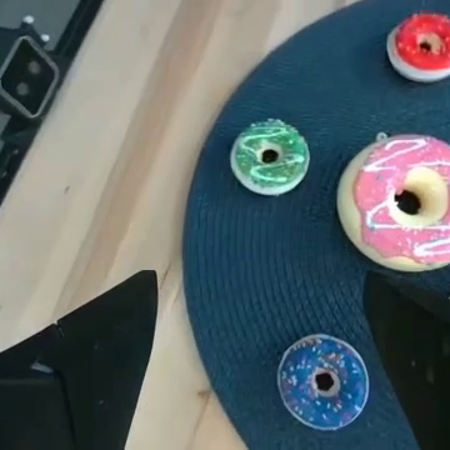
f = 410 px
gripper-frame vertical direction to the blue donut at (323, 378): Down.
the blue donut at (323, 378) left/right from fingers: Right: 4cm.
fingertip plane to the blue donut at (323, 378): 9cm.
